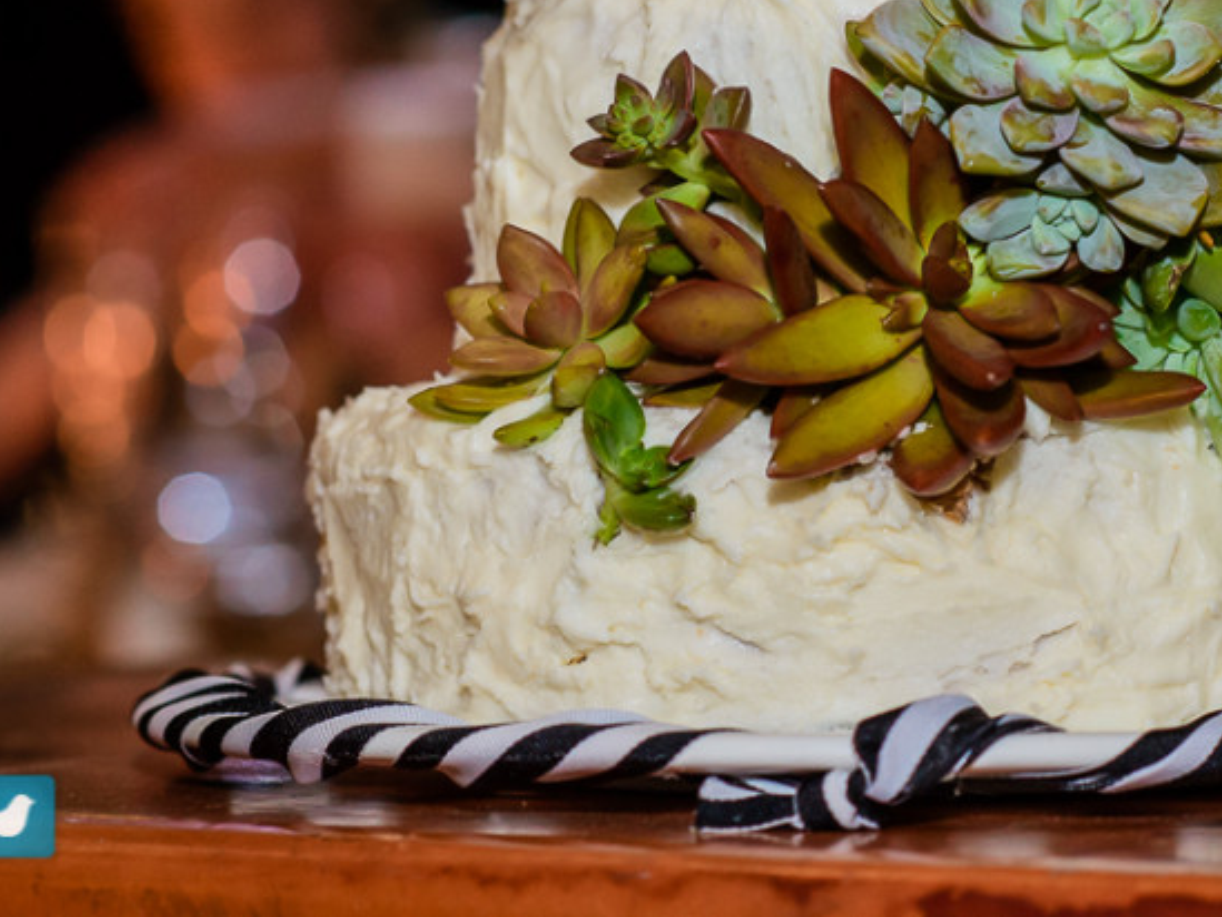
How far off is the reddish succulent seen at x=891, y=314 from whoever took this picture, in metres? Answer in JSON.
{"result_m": 0.560}
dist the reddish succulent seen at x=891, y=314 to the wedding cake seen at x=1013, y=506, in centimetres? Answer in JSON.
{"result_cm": 4.8}
